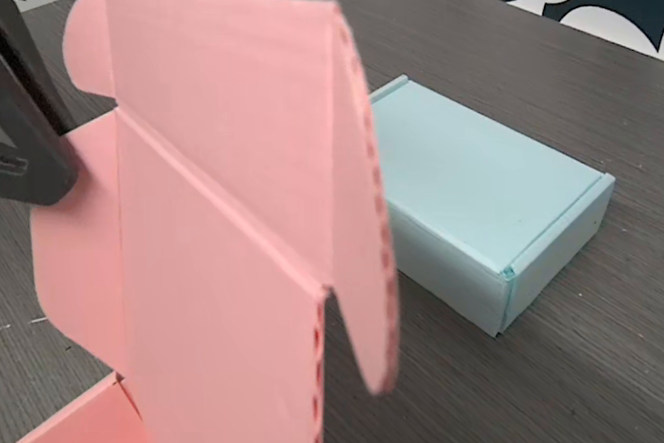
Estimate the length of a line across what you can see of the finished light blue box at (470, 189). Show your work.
Real size ≈ 11.0 cm
Opposite edges: (425, 287), (502, 124)
Size in the image = √((502 - 425)² + (287 - 124)²) = 180 px
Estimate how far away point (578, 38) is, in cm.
55.9
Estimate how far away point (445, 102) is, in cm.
40.7
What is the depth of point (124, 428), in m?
0.24
